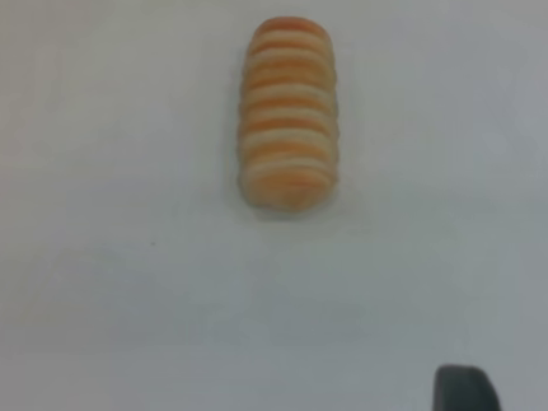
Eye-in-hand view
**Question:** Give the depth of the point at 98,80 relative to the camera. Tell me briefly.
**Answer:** That's 53.7 centimetres.

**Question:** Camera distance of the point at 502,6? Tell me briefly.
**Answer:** It's about 58.6 centimetres away.

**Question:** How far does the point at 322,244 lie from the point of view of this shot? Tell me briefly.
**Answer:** Somewhere near 47.3 centimetres.

